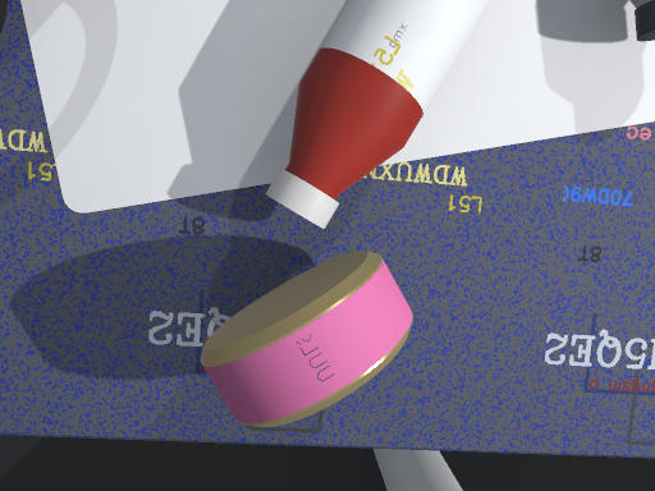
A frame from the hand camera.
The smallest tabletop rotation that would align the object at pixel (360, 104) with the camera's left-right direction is 59°.
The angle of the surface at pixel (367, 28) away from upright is 62°.
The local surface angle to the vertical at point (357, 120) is 66°.
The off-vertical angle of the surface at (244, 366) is 60°.
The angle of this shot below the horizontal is 83°.
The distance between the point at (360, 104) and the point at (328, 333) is 9 cm.
